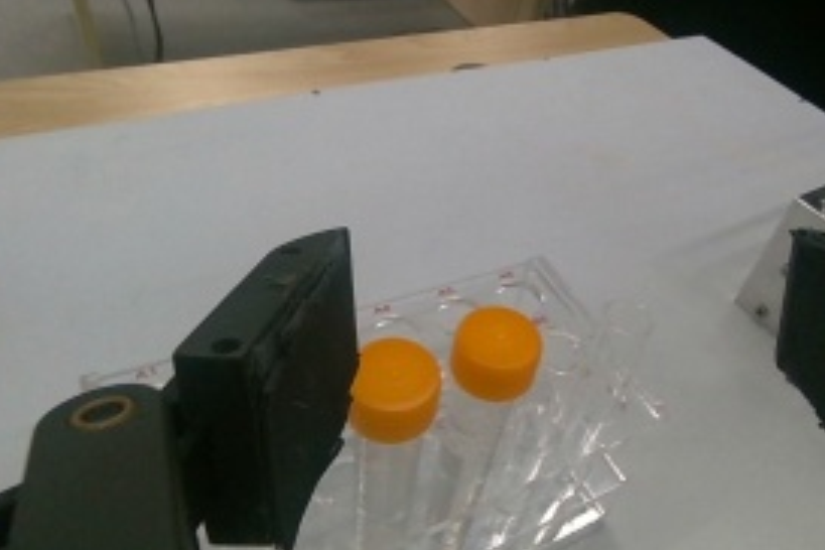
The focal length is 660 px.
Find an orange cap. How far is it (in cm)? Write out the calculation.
Pixel: (397, 376)
Endpoints: (395, 339), (395, 442)
Apparent size = 442 - 339 = 103 px
Physical size: about 2.2 cm
Distance from the camera = focal length * physical size / apparent size = 660 * 2.2 / 103 = 14.1 cm
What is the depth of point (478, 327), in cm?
15.2
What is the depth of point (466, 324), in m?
0.152
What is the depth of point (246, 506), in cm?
7.1
